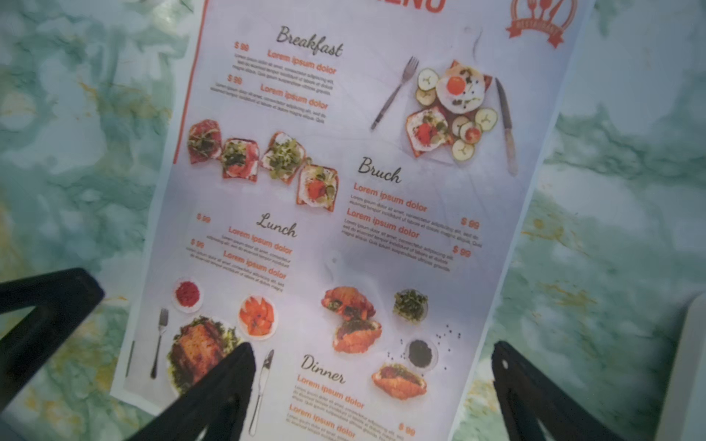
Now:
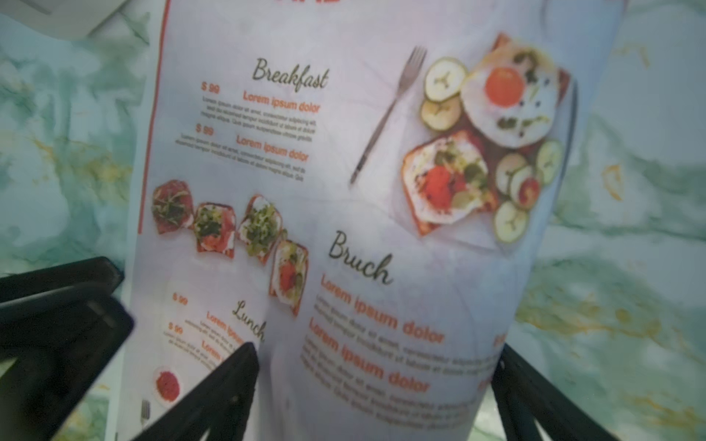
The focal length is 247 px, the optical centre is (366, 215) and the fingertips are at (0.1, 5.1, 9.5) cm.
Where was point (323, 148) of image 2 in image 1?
[341, 101]
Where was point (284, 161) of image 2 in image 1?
[305, 107]
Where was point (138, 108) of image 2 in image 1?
[178, 60]
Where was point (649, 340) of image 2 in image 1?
[556, 241]
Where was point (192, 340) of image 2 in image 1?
[213, 252]
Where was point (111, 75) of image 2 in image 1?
[156, 33]
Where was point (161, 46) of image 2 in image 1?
[204, 13]
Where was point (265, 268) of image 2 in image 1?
[290, 186]
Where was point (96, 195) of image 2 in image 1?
[132, 130]
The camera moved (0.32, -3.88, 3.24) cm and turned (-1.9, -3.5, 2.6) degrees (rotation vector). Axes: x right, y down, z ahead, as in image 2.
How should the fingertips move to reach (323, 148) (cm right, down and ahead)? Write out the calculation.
In image 1: (341, 101)
Lens distortion: small, but non-square pixels can throw off triangulation
Depth ≈ 9.7 cm
Right of the camera = (x - centre x) * depth / focal length = (323 - 366) * 9.7 / 247 = -1.7 cm
Down from the camera = (y - centre y) * depth / focal length = (148 - 215) * 9.7 / 247 = -2.6 cm
From the fingertips = (right, down, depth) - fingertips = (-1.7, -2.6, 9.7) - (0.1, 5.1, 9.5) = (-1.8, -7.7, 0.2) cm
Between the fingers? no
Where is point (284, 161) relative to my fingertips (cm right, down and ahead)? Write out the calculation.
In image 1: (305, 107)
Lens distortion: small, but non-square pixels can throw off triangulation
Depth ≈ 10.5 cm
Right of the camera = (x - centre x) * depth / focal length = (284 - 366) * 10.5 / 247 = -3.5 cm
Down from the camera = (y - centre y) * depth / focal length = (161 - 215) * 10.5 / 247 = -2.3 cm
From the fingertips = (right, down, depth) - fingertips = (-3.5, -2.3, 10.5) - (0.1, 5.1, 9.5) = (-3.6, -7.4, 1.0) cm
Between the fingers? no
